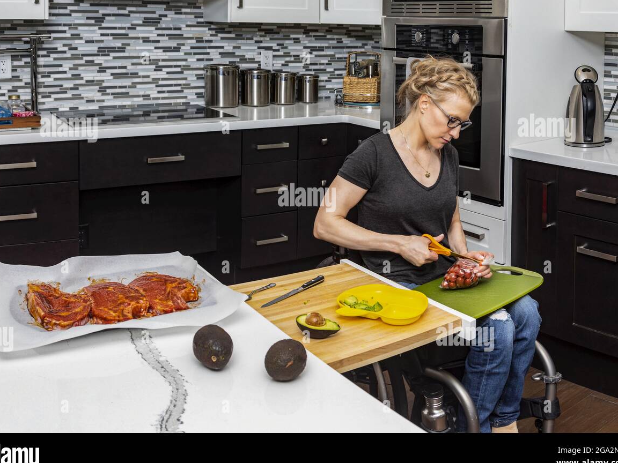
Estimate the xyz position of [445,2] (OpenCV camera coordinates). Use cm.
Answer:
(57, -96, 310)

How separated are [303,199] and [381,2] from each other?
103 cm

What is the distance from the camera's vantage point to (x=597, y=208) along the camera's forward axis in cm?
270

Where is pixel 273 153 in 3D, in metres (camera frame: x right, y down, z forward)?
(-0.17, -0.38, 3.58)

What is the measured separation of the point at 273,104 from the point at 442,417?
8.79 feet

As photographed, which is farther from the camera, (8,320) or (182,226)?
(182,226)

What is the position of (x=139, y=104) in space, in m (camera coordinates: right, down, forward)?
(-0.87, -0.66, 3.83)

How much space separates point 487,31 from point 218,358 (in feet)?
7.00

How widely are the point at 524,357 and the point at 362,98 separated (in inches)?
90.8

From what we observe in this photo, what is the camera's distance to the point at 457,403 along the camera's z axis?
1944 millimetres

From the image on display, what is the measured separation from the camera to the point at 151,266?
5.52ft

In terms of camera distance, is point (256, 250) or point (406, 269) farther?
point (256, 250)

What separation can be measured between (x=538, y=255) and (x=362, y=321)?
1.63 metres

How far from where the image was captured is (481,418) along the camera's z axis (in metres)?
1.91

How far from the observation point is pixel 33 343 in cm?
131

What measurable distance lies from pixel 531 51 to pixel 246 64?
1.71 meters

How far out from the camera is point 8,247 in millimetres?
3050

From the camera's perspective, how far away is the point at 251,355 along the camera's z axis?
53.1 inches

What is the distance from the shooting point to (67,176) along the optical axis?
3.10 metres

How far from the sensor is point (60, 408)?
3.73ft
